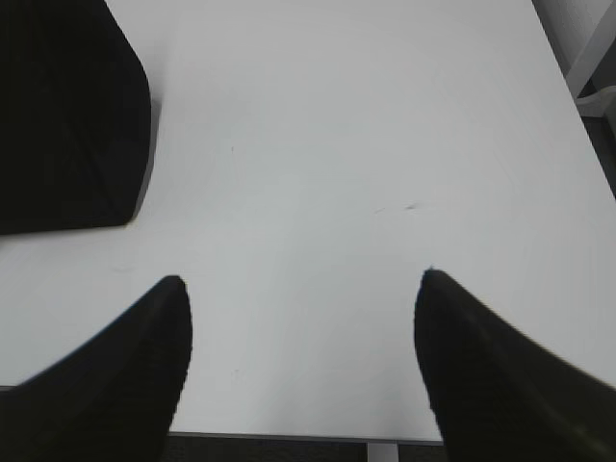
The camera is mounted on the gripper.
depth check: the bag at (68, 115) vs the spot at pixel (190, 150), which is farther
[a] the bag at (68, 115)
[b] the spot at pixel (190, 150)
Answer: [b]
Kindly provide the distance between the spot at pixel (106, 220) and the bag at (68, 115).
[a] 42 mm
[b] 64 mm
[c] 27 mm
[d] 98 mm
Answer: [d]
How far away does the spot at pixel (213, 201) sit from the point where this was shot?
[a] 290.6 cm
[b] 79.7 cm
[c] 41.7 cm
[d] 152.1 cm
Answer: [c]
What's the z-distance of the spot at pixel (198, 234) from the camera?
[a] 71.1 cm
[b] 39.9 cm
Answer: [b]
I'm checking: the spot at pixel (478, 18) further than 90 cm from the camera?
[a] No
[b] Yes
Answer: [a]
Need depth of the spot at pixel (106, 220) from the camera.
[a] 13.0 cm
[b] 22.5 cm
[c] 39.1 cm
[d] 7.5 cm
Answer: [c]
